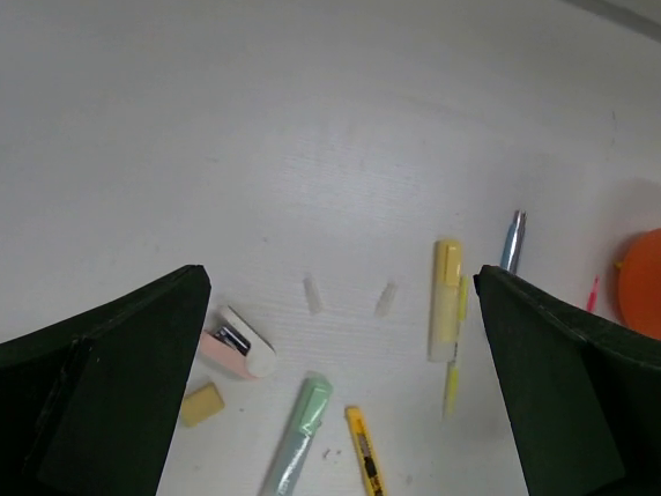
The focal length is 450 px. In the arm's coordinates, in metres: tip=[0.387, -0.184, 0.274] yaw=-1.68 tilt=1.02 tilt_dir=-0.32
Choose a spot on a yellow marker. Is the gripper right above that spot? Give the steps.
Yellow marker: at (361, 437)
Where the gripper would land: (257, 270)
Offset right in the image ≈ 0.095 m
Offset up in the image ≈ -0.153 m
Image right, in the arm's axes = (cos(yaw), sin(yaw)) = (cos(-1.68), sin(-1.68)) = (-0.109, -0.994)
Image up, in the arm's axes = (-sin(yaw), cos(yaw)) = (0.994, -0.109)
Move = offset right × image right + offset up × image up = 0.095 × (-0.109, -0.994) + (-0.153) × (0.994, -0.109) = (-0.162, -0.078) m
Target = tip + move = (0.387, -0.184) + (-0.162, -0.078) = (0.225, -0.262) m
Distance to move = √((-0.162)² + (-0.078)²) = 0.180 m
Lined up (within 0.02 m)? 0.180 ≥ 0.02, so no
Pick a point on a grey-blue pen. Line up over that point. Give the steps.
Grey-blue pen: at (514, 236)
Where the gripper would land: (257, 270)
Offset right in the image ≈ 0.264 m
Offset up in the image ≈ 0.034 m
Image right, in the arm's axes = (cos(yaw), sin(yaw)) = (cos(-1.68), sin(-1.68)) = (-0.109, -0.994)
Image up, in the arm's axes = (-sin(yaw), cos(yaw)) = (0.994, -0.109)
Move = offset right × image right + offset up × image up = 0.264 × (-0.109, -0.994) + 0.034 × (0.994, -0.109) = (0.005, -0.266) m
Target = tip + move = (0.387, -0.184) + (0.005, -0.266) = (0.392, -0.450) m
Distance to move = √(0.005² + (-0.266)²) = 0.266 m
Lined up before moving (within 0.02 m)? 0.266 ≥ 0.02, so no
